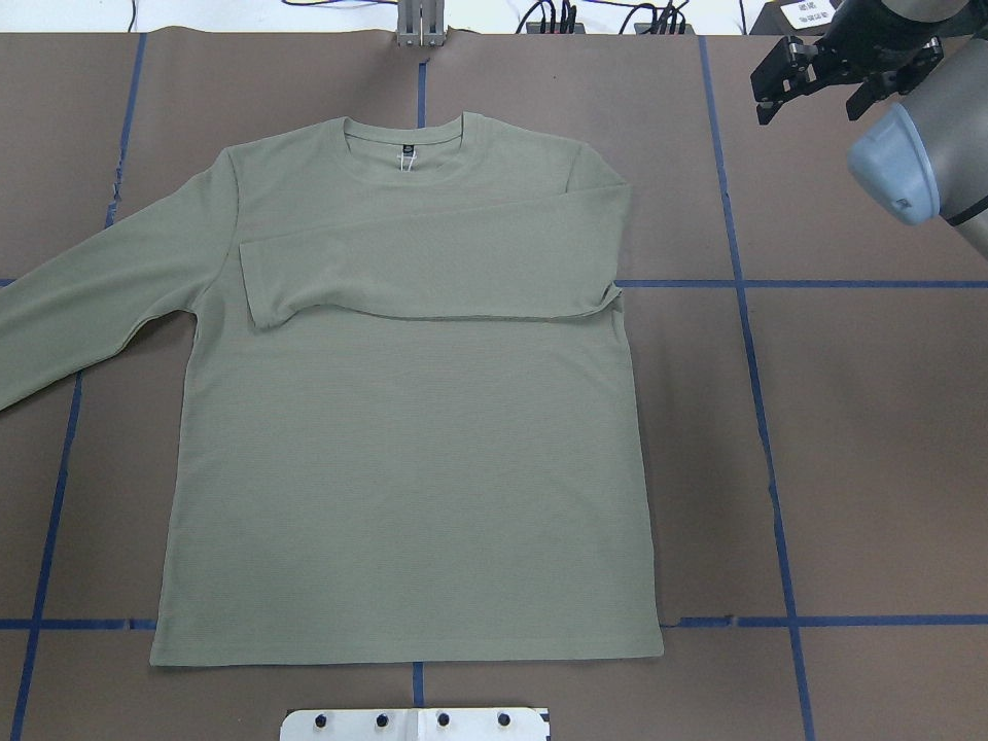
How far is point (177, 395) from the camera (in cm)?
84.2
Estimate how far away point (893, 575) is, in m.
0.785
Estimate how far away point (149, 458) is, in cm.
81.5
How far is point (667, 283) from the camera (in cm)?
89.8
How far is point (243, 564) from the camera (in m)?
0.774
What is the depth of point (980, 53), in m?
0.461
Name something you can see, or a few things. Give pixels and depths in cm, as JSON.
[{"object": "green long-sleeve shirt", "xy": [401, 413], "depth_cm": 83.4}, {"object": "white pedestal base", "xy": [297, 725], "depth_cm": 70.9}, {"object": "aluminium frame post", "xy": [420, 23], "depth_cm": 99.7}]
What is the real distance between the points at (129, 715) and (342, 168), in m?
0.680
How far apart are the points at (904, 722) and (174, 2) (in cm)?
140.6
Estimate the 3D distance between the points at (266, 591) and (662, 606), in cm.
42.0
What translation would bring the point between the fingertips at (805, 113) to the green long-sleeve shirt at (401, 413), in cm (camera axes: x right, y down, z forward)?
-41.0, 30.7, 11.2
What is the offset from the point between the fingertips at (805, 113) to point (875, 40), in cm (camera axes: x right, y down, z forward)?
-1.8, -0.7, -14.4
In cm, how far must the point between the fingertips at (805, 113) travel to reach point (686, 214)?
22.6
